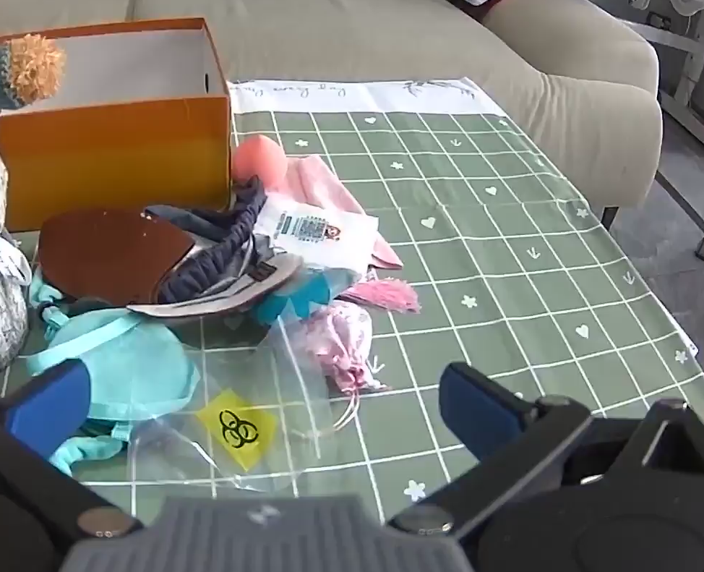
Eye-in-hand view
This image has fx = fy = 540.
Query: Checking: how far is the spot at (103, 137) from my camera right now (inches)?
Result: 14.5
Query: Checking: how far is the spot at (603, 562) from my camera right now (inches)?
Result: 2.3
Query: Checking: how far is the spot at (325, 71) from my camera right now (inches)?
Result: 29.1
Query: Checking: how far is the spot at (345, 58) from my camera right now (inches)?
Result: 30.1
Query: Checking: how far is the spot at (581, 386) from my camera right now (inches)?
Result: 15.0
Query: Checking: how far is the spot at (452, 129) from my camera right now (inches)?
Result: 24.9
